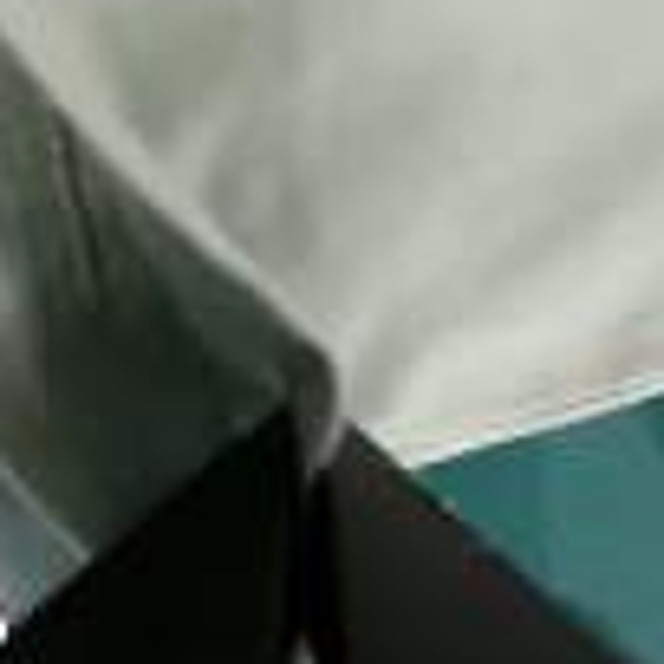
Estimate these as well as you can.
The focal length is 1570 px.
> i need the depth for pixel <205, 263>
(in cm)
Somewhere near 14.7 cm.
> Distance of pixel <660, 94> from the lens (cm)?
I'd estimate 15.8 cm.
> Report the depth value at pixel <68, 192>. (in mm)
Roughly 138 mm.
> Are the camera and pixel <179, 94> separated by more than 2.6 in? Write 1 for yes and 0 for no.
1
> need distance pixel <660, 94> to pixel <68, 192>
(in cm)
Just about 6.1 cm.
